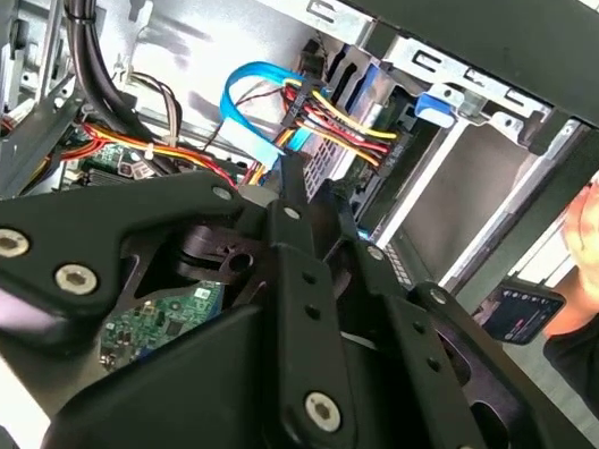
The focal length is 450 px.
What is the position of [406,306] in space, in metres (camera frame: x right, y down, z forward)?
(0.024, 0.018, 0.101)

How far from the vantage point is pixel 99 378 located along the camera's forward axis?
0.067 metres

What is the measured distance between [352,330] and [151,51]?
0.929ft

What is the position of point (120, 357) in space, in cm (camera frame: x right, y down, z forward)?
(-18.6, 13.9, 45.8)

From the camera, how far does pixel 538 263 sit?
49.8 centimetres

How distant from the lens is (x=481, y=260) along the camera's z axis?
0.239 m

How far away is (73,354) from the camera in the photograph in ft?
0.224

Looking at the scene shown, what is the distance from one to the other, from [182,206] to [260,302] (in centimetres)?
2.7

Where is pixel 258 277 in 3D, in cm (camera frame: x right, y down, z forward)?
(-1.0, 1.2, 10.3)

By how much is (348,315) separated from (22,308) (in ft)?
0.240

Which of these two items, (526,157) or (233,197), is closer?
(233,197)

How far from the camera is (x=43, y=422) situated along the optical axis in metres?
0.060

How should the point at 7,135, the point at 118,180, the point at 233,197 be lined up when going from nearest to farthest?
the point at 233,197
the point at 7,135
the point at 118,180

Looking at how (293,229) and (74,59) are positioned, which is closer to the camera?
(293,229)

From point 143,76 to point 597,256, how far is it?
432 millimetres

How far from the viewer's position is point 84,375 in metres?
0.067

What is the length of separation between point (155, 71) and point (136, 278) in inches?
10.78

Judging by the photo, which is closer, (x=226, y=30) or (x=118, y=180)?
(x=226, y=30)

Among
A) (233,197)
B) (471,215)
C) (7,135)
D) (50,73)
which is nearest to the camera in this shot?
(233,197)

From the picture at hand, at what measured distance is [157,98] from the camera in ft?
1.097

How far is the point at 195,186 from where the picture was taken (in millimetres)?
107

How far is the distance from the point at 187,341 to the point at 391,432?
0.037 m

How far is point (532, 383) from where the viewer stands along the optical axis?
0.101 metres
